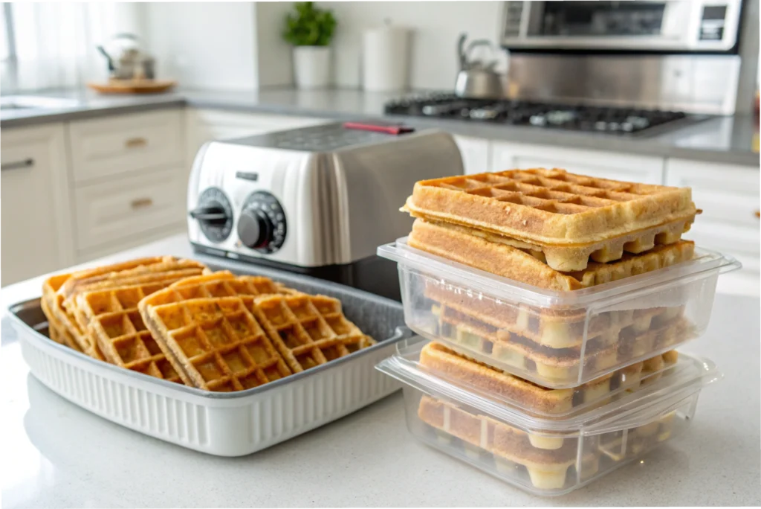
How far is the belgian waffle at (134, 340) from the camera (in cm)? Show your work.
Opposite edges: (76, 297), (183, 382)
Real size ≈ 14.6 cm
Size in the image = √((183 - 76)² + (382 - 297)²) = 137 px
Focal length ≈ 770 px
Depth = focal length · real size / size in the image = 770 · 14.6 / 137 = 82.1 cm
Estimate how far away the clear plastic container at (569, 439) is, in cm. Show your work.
Opposite edges: (377, 365), (708, 385)
Real size ≈ 30.3 cm
Size in the image = √((708 - 377)² + (385 - 365)²) = 332 px
Depth = focal length · real size / size in the image = 770 · 30.3 / 332 = 70.3 cm
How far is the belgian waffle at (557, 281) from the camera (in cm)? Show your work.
Opposite edges: (408, 236), (692, 257)
Real size ≈ 24.5 cm
Size in the image = √((692 - 408)² + (257 - 236)²) = 285 px
Depth = focal length · real size / size in the image = 770 · 24.5 / 285 = 66.2 cm
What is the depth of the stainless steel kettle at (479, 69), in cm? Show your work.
Opposite edges: (465, 32), (465, 97)
Real size ≈ 26.0 cm
Size in the image = 97 - 32 = 65 px
Depth = focal length · real size / size in the image = 770 · 26.0 / 65 = 308.0 cm
